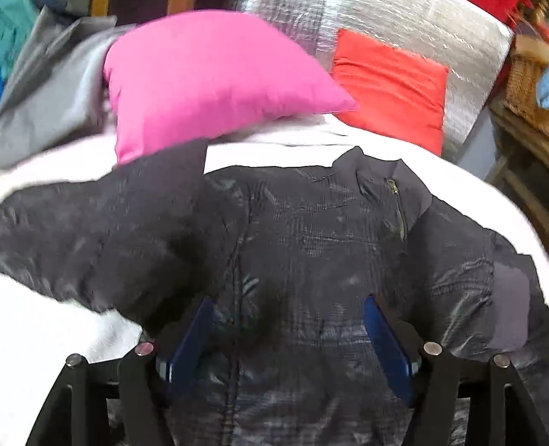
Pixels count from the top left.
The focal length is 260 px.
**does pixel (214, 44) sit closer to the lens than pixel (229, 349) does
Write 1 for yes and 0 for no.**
0

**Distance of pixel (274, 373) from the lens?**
15.5 centimeters.

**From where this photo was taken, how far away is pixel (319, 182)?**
31.7 centimeters.

